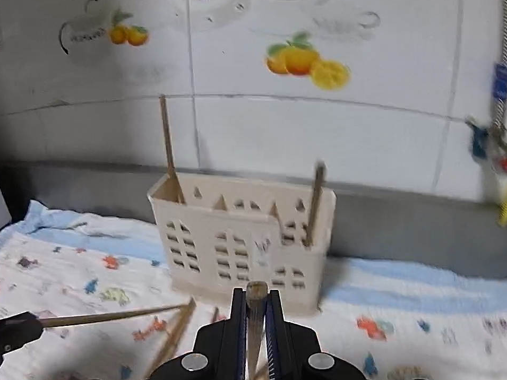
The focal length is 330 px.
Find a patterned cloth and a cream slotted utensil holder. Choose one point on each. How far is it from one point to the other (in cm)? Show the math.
Patterned cloth: at (412, 334), depth ≈ 34.1 cm
Cream slotted utensil holder: at (246, 244), depth ≈ 33.1 cm
Offset across the image ≈ 22.8 cm
Depth offset = 34.1 - 33.1 = 1.0 cm
Total distance = √(offset across the image² + depth offset²) = √(22.8² + 1.0²) = 22.8 cm
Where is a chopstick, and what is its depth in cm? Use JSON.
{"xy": [114, 317], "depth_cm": 36.4}
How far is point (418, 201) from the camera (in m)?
0.386
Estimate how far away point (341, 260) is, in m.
0.447
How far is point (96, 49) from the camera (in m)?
0.398
